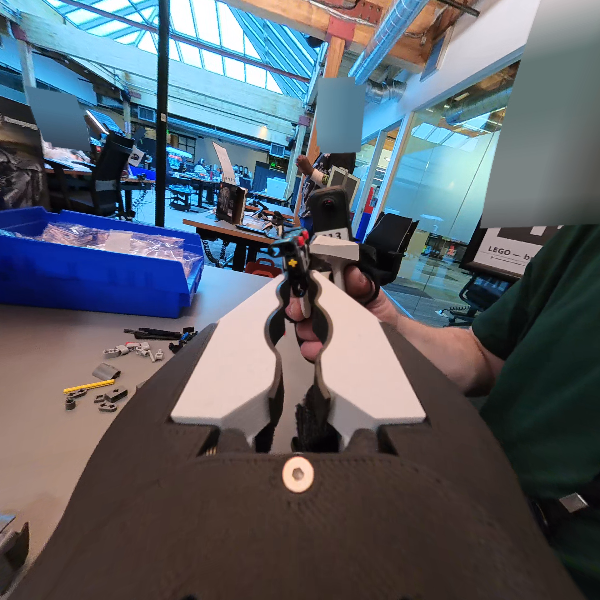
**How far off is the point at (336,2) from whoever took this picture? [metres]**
3.066m

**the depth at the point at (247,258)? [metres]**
2.678m

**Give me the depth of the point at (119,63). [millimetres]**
4956mm

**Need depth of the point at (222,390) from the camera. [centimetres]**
7.0cm

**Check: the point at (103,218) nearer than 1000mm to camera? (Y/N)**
Y

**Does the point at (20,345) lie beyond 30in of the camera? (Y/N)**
N

